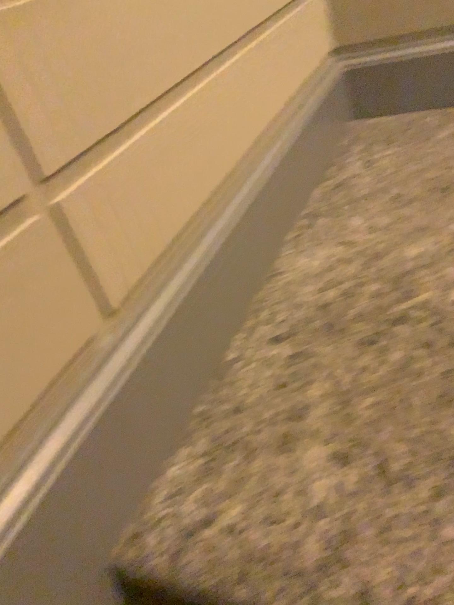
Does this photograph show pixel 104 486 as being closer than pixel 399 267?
Yes

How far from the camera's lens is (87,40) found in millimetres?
939

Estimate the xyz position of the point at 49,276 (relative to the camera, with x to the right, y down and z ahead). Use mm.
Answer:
(-313, -35, 892)

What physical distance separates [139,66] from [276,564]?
3.37 feet

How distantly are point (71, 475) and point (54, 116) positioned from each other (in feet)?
2.10

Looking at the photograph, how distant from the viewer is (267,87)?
5.56 feet

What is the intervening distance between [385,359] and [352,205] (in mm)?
829

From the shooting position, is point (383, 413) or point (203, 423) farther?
point (203, 423)

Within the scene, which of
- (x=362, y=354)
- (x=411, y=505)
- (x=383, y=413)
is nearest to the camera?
(x=411, y=505)

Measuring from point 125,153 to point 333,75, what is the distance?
159 centimetres

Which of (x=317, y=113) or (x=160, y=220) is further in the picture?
(x=317, y=113)

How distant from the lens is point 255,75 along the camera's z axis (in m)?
1.61

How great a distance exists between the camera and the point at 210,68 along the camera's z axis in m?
1.37

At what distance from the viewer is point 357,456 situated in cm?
103

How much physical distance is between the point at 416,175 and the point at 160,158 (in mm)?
1186

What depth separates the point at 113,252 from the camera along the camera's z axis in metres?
1.02

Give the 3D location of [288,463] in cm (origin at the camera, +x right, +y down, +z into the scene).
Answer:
(13, 35, 105)

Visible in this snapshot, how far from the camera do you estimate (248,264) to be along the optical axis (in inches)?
58.5

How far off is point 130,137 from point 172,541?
831 millimetres

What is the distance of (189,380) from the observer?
121cm

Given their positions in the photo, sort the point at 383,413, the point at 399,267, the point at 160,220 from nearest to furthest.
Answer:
the point at 383,413 < the point at 160,220 < the point at 399,267

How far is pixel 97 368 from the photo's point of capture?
101 cm

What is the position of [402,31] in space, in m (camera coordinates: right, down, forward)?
(0.82, -1.23, 2.33)
